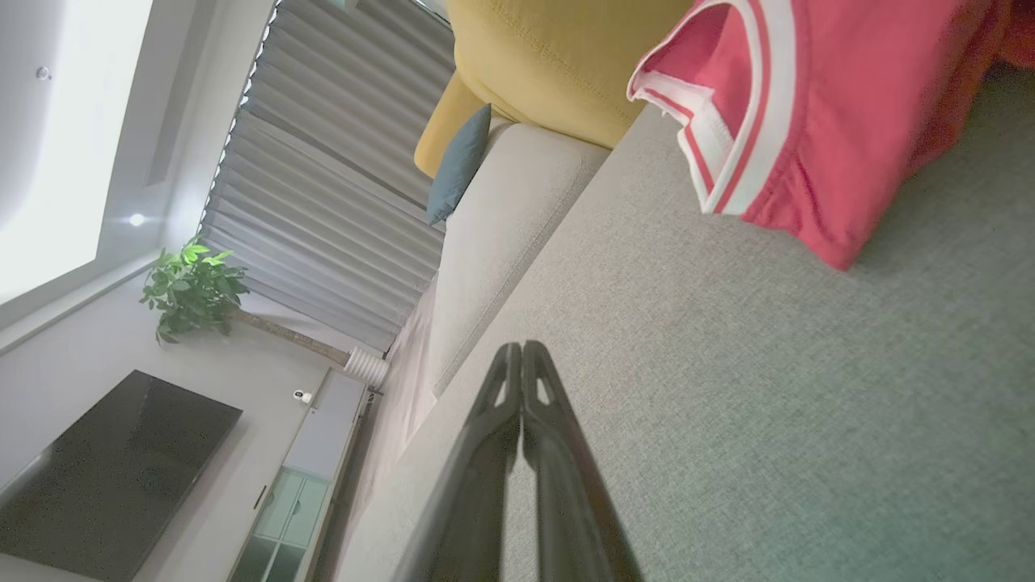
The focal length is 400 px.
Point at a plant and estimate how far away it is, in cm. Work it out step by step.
Location: (194, 291)
Edges: (170, 342), (211, 255)
Apparent span = sqrt((211 - 170)^2 + (342 - 255)^2) = 96 px
Actual span: about 75.5 cm
Depth = focal length * actual span / apparent span = 400 * 75.5 / 96 = 314.6 cm
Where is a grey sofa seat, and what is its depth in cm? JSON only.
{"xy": [728, 405], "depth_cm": 16.8}
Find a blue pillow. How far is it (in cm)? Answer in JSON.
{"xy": [460, 162], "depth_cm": 169.3}
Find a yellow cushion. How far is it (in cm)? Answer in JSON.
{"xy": [550, 56], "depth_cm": 49.4}
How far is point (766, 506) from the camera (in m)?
0.142
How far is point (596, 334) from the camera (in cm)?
26.6
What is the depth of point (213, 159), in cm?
337.1
